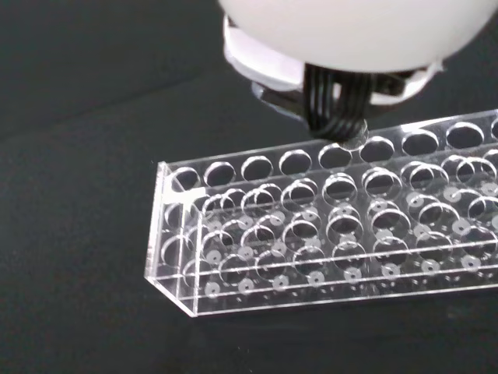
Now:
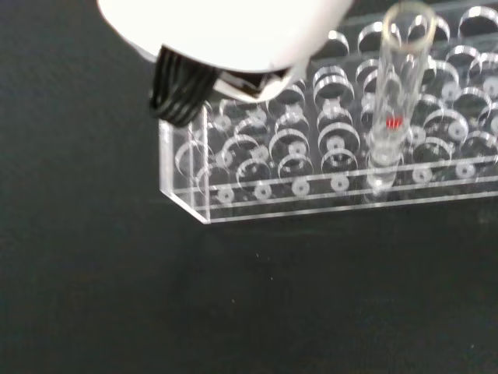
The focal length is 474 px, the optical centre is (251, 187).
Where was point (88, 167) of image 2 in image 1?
[94, 265]
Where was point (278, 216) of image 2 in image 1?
[260, 309]
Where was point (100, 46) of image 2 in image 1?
[117, 162]
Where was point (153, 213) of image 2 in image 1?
[147, 307]
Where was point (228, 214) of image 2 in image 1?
[215, 307]
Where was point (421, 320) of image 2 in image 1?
out of view
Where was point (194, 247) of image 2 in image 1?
[182, 340]
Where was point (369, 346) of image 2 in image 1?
out of view
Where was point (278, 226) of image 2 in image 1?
[260, 319]
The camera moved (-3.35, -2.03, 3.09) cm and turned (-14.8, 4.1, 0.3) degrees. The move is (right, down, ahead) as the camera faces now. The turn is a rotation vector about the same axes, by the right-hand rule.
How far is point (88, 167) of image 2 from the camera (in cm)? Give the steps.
Match in image 1: (94, 265)
Lens distortion: small
Without the rotation = (94, 265) rotated by (14.8, -4.1, -0.3) degrees = (57, 143)
Shift in x = 57 - 88 = -31 px
Pixels from centre = 57 - 251 = -194 px
Depth = (focal length * move right - pixels from centre * move ahead) / shift = (474 * (-3.35) - (-194) * 3.09) / (-31) = (-1587.9 - (-599.46)) / (-31) = -988.44 / (-31) = 31.9 cm
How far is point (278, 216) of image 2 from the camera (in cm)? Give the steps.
Match in image 1: (260, 309)
Lens distortion: small
Without the rotation = (260, 309) rotated by (14.8, -4.1, -0.3) degrees = (226, 184)
Shift in x = 226 - 278 = -52 px
Pixels from centre = 226 - 251 = -25 px
Depth = (focal length * move right - pixels from centre * move ahead) / shift = (474 * (-3.35) - (-25) * 3.09) / (-52) = (-1587.9 - (-77.25)) / (-52) = -1510.65 / (-52) = 29.1 cm
